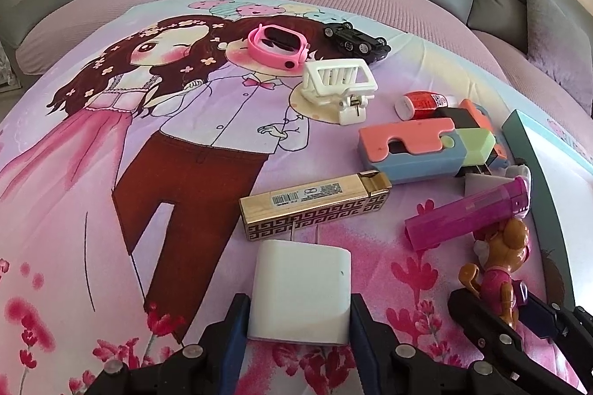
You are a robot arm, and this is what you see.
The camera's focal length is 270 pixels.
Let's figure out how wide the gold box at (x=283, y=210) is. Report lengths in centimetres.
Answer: Probably around 2 cm.
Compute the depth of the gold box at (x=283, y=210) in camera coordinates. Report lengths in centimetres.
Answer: It's roughly 12 cm from the lens.
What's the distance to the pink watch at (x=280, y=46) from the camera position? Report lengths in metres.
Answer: 0.22 m from the camera.
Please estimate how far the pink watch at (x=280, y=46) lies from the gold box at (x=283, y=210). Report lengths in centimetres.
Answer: roughly 19 cm
